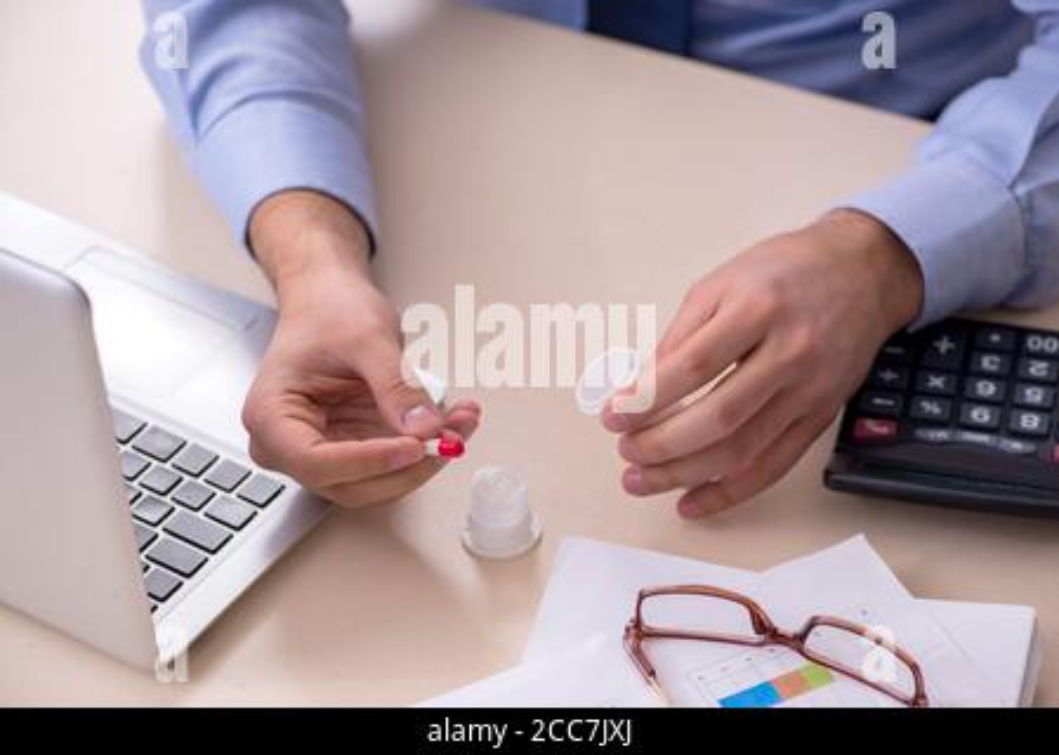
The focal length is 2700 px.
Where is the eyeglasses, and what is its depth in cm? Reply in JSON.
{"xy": [762, 631], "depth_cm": 124.3}
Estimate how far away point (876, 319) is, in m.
1.368
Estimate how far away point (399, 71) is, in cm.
161.5
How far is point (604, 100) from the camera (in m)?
1.583
